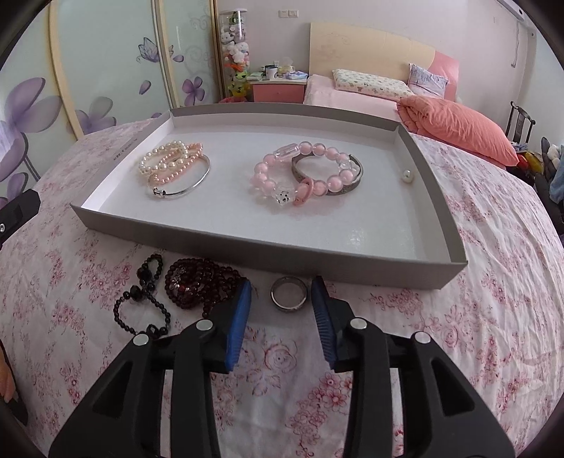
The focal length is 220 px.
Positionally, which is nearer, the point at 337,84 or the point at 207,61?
the point at 337,84

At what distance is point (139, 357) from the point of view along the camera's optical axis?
0.050 meters

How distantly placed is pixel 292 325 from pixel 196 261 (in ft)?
0.237

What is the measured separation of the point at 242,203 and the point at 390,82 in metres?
1.906

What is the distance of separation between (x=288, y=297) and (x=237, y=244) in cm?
4.4

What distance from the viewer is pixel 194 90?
142.9 cm

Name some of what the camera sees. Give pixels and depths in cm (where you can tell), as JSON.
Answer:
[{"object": "small silver band ring", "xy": [289, 298]}, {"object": "shallow grey cardboard tray", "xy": [268, 252], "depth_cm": 11.3}, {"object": "pink floral bedspread", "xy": [458, 335]}]

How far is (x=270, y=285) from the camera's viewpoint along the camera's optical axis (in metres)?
0.130

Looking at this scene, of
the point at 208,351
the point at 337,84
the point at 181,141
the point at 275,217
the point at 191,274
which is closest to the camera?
the point at 208,351

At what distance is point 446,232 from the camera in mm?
123

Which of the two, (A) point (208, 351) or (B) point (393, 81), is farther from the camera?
(B) point (393, 81)

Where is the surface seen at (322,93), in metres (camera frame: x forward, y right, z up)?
(1.261, 0.275, 0.919)

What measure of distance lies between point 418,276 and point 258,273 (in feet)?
0.325

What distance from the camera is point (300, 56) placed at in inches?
60.56

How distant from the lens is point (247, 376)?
0.096 m

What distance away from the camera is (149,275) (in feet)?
0.417

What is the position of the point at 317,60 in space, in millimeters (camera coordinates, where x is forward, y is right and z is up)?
(1493, 319, 1501)

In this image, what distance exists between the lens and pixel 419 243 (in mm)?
146
